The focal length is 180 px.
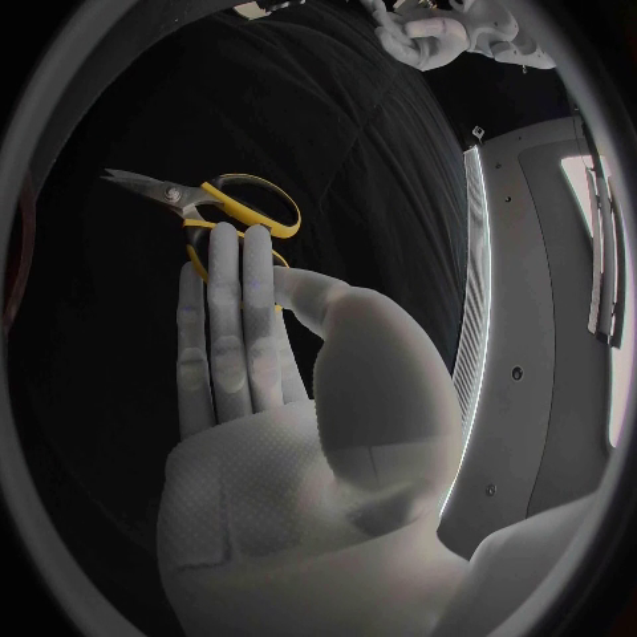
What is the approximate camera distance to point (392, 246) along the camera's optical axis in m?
0.700

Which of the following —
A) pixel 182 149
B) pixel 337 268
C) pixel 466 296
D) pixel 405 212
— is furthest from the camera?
pixel 466 296

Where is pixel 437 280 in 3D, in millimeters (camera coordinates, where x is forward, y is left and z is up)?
(930, -754, 180)

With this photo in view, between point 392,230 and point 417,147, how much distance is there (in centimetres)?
71.2

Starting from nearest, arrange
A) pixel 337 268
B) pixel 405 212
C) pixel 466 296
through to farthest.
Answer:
pixel 337 268 → pixel 405 212 → pixel 466 296

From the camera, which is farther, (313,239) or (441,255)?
(441,255)

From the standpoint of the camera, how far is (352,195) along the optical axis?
23.16 inches

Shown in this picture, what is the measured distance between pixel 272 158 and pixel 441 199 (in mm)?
1233

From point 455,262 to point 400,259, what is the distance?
81.3cm

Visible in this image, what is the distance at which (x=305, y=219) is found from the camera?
19.58 inches

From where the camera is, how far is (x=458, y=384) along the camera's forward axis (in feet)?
3.319

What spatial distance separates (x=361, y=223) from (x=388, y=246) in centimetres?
15.9

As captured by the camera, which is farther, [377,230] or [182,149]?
[377,230]

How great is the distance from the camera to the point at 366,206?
2.050 feet

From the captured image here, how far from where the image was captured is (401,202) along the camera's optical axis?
74.4 centimetres

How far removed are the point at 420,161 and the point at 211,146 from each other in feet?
3.875

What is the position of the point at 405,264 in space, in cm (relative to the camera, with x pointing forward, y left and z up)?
(75.1, -42.5, 19.6)

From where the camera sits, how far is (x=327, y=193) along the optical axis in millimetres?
534

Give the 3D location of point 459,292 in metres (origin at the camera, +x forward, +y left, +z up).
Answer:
(1.144, -1.169, 0.160)

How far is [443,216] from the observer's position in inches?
39.70

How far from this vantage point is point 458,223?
1174 millimetres

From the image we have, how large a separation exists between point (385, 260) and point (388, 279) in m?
0.062

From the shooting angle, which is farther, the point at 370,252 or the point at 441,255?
the point at 441,255
